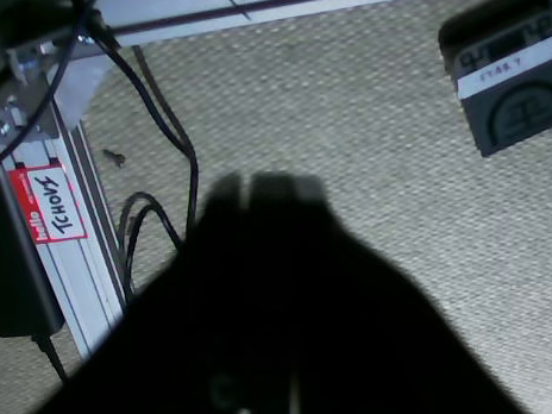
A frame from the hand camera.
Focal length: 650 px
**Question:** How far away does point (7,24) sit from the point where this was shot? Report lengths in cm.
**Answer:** about 49 cm

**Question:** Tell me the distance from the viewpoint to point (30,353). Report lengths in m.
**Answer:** about 0.81 m

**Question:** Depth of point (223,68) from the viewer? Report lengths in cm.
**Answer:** about 58 cm

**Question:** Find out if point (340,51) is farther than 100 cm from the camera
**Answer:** nope

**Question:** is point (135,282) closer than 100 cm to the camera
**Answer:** yep

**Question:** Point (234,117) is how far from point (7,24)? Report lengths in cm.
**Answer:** about 20 cm

